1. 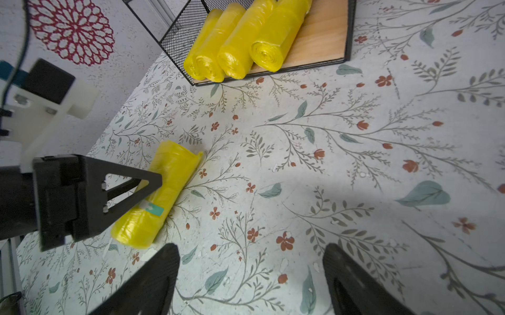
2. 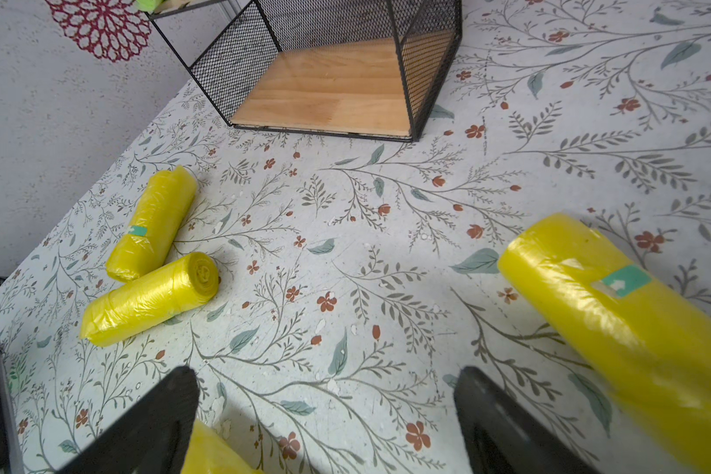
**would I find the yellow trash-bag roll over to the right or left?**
left

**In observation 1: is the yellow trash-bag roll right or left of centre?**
left

